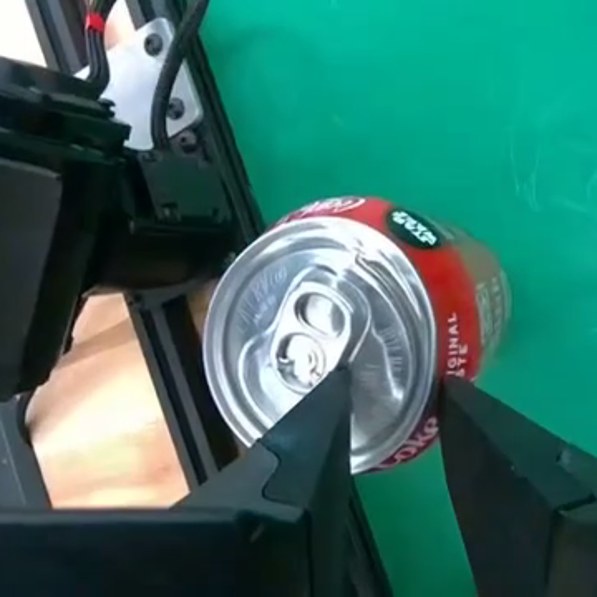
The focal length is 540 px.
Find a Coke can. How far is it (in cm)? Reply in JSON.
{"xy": [365, 289], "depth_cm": 10.6}
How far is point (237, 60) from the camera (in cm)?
24.2
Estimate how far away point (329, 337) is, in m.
0.109
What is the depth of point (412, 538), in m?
0.239
